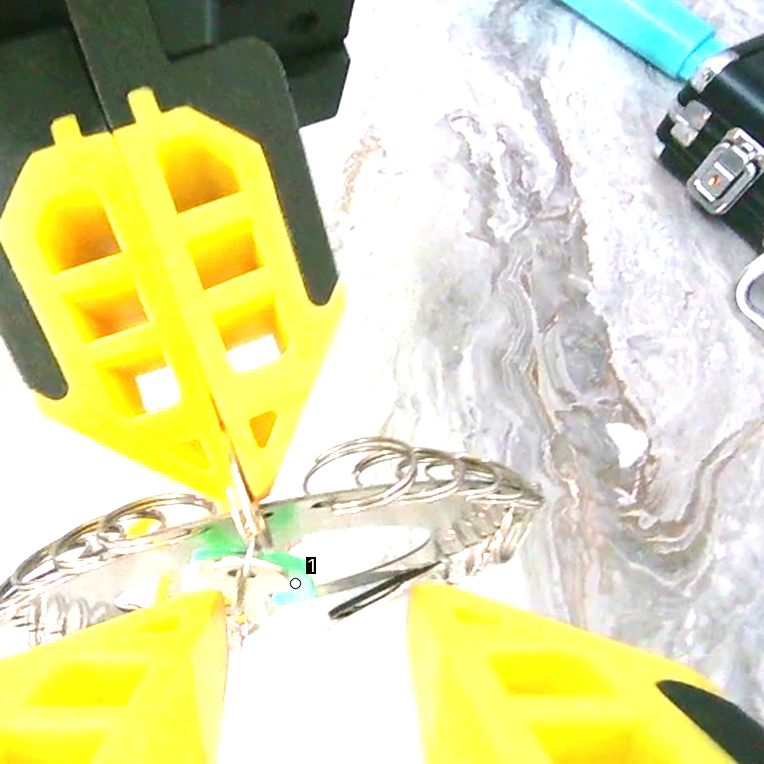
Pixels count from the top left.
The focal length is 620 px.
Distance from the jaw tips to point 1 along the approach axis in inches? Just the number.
0.9
